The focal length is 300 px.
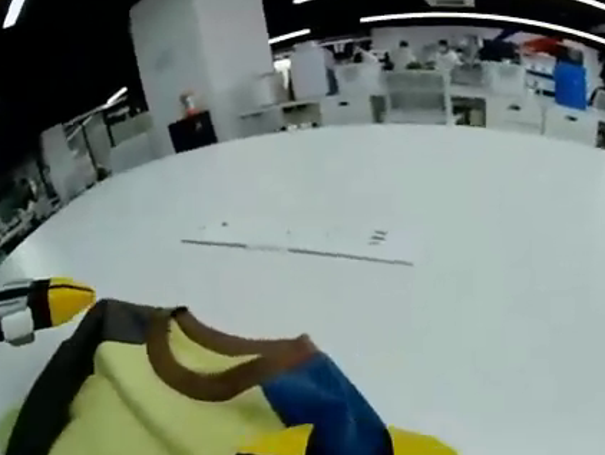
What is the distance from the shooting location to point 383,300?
206 mm

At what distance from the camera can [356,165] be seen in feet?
1.565

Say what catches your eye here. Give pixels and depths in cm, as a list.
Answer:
- garment (139,435): 13.9 cm
- blue sleeve (326,406): 12.0 cm
- strip (354,259): 25.8 cm

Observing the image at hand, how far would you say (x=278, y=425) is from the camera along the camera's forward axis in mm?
131

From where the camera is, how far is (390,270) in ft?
0.766

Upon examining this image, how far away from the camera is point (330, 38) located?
17.000 feet

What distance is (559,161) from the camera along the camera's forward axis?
0.389 m

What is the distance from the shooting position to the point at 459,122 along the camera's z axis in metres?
1.836

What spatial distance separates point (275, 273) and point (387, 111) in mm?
2010

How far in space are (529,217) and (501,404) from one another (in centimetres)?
22.5

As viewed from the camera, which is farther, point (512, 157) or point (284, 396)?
point (512, 157)

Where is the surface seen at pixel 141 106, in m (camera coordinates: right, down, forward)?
(-1.829, -1.433, 2.920)

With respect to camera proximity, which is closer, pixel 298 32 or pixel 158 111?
pixel 158 111

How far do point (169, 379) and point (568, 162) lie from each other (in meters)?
0.636

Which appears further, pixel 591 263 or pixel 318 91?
pixel 318 91

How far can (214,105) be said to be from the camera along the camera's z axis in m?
2.535

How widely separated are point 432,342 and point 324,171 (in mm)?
359

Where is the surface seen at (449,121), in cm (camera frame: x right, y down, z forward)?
(92.6, -74.3, 176.1)
